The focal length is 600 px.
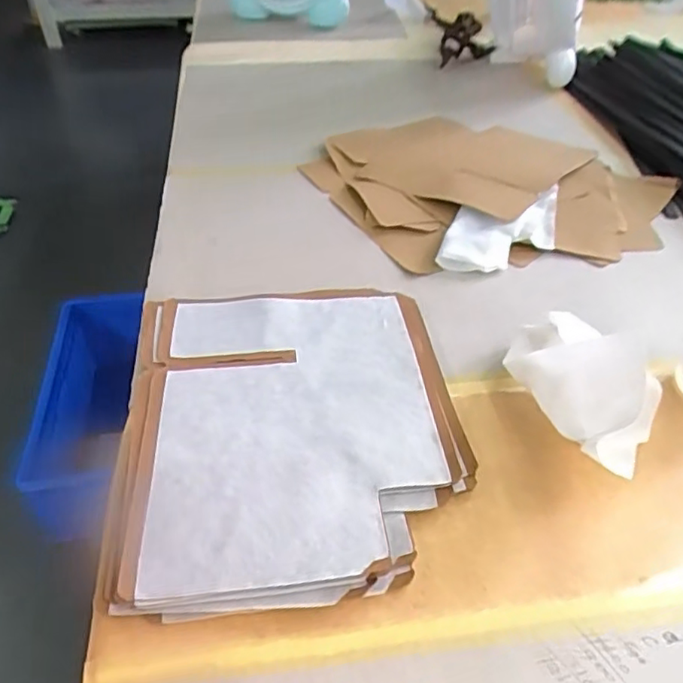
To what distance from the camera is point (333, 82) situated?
0.889 metres

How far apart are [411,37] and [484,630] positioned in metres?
0.966

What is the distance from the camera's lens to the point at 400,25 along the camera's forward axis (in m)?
1.036

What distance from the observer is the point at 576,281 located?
20.95 inches

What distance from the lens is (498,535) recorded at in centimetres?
35.2

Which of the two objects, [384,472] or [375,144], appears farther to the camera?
[375,144]

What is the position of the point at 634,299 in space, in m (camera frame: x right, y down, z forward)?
(0.256, -0.036, 0.523)

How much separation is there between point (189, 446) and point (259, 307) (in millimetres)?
140

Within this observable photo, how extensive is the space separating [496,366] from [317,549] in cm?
20.1

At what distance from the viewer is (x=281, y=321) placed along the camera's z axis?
464mm

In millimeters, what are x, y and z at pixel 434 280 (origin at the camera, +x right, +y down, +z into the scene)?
(83, -55, 539)

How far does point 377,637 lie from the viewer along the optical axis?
30.6cm

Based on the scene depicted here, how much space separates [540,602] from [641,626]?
0.051 metres

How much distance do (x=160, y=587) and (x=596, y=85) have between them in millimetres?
840

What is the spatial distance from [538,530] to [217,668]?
194 mm

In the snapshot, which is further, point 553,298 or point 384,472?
point 553,298

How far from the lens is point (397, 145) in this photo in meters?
0.740

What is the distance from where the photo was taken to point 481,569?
336 mm

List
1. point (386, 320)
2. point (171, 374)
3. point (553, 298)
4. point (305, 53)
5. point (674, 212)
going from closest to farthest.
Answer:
point (171, 374)
point (386, 320)
point (553, 298)
point (674, 212)
point (305, 53)

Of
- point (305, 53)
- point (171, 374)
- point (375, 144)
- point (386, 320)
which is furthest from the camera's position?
point (305, 53)

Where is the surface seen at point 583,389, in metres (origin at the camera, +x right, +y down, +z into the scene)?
(0.156, 0.031, 0.386)

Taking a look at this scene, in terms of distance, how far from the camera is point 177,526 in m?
0.337
